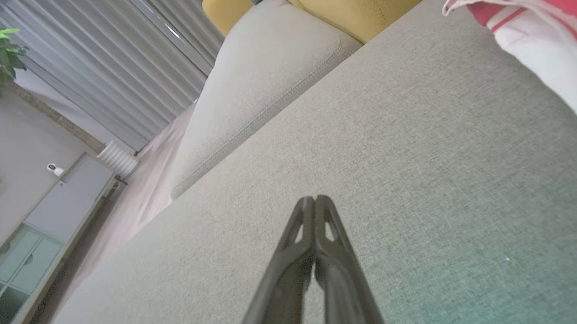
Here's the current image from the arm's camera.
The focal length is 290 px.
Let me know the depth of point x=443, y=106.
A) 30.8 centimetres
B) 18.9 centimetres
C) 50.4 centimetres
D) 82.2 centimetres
B
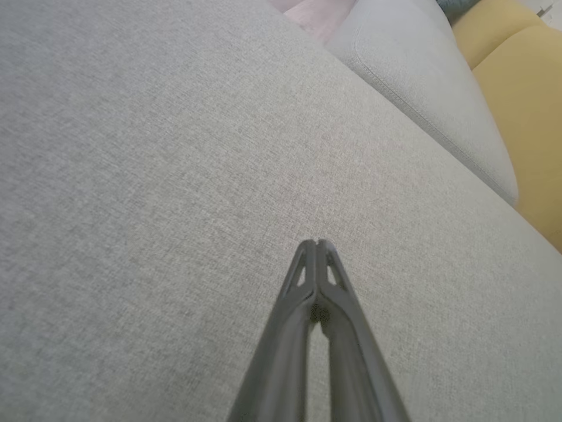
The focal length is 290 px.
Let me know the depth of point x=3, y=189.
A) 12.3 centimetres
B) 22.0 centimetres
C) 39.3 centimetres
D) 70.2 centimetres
A
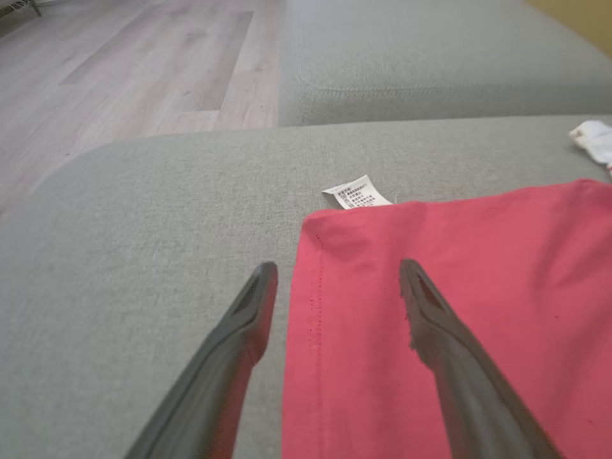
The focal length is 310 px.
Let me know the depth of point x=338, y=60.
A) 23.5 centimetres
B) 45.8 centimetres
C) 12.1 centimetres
B
